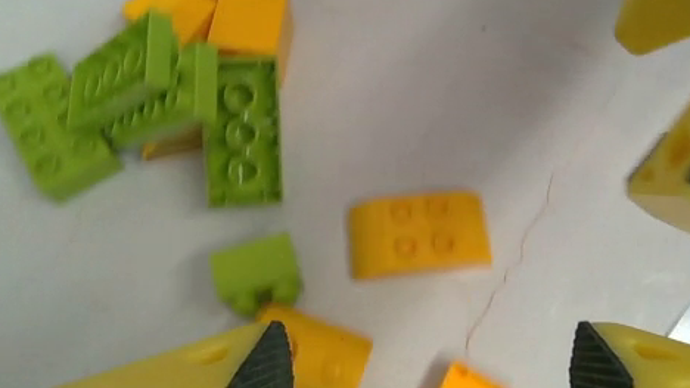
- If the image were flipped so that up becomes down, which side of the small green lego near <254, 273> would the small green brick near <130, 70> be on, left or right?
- left
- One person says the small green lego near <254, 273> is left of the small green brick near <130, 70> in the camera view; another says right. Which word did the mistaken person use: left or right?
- left
